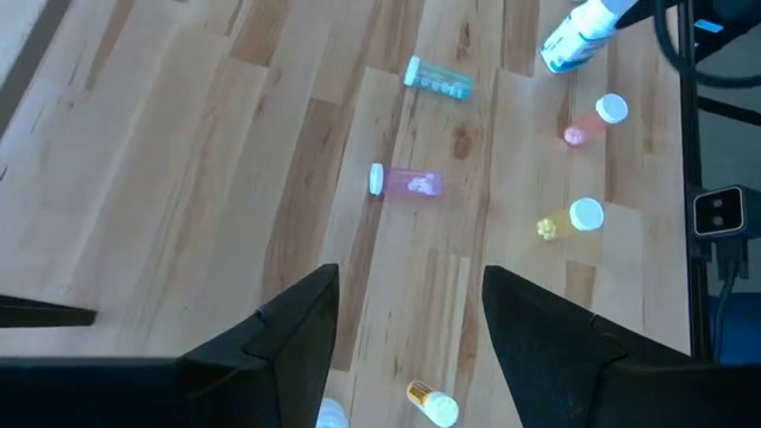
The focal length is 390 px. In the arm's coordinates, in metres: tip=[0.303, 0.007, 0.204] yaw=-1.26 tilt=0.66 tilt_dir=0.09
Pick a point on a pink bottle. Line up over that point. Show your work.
Pink bottle: at (609, 113)
Going straight down, the gripper lands at: (352, 316)
Offset right in the image: about 0.220 m
Offset up in the image: about 0.175 m
Image right, in the arm's axes = (cos(yaw), sin(yaw)) = (cos(-1.26), sin(-1.26)) = (0.306, -0.952)
Image up, in the arm's axes = (-sin(yaw), cos(yaw)) = (0.952, 0.306)
Move = offset right * image right + offset up * image up = 0.220 * (0.306, -0.952) + 0.175 * (0.952, 0.306) = (0.234, -0.156) m
New position = tip + move = (0.303, 0.007) + (0.234, -0.156) = (0.537, -0.149) m
Distance to move = sqrt(0.234^2 + (-0.156)^2) = 0.281 m
Lined up before moving (within 0.02 m)? 0.281 >= 0.02, so no
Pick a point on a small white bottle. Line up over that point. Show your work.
Small white bottle: at (583, 35)
Going straight down, the gripper lands at: (352, 316)
Offset right in the image: about 0.210 m
Offset up in the image: about 0.262 m
Image right, in the arm's axes = (cos(yaw), sin(yaw)) = (cos(-1.26), sin(-1.26)) = (0.306, -0.952)
Image up, in the arm's axes = (-sin(yaw), cos(yaw)) = (0.952, 0.306)
Move = offset right * image right + offset up * image up = 0.210 * (0.306, -0.952) + 0.262 * (0.952, 0.306) = (0.314, -0.120) m
New position = tip + move = (0.303, 0.007) + (0.314, -0.120) = (0.617, -0.113) m
Distance to move = sqrt(0.314^2 + (-0.120)^2) = 0.336 m
Lined up before moving (within 0.02 m)? 0.336 >= 0.02, so no
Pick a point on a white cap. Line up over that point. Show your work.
White cap: at (587, 214)
Going straight down, the gripper lands at: (352, 316)
Offset right in the image: about 0.183 m
Offset up in the image: about 0.079 m
Image right, in the arm's axes = (cos(yaw), sin(yaw)) = (cos(-1.26), sin(-1.26)) = (0.306, -0.952)
Image up, in the arm's axes = (-sin(yaw), cos(yaw)) = (0.952, 0.306)
Move = offset right * image right + offset up * image up = 0.183 * (0.306, -0.952) + 0.079 * (0.952, 0.306) = (0.131, -0.150) m
New position = tip + move = (0.303, 0.007) + (0.131, -0.150) = (0.434, -0.143) m
Distance to move = sqrt(0.131^2 + (-0.150)^2) = 0.199 m
Lined up before moving (within 0.02 m)? 0.199 >= 0.02, so no
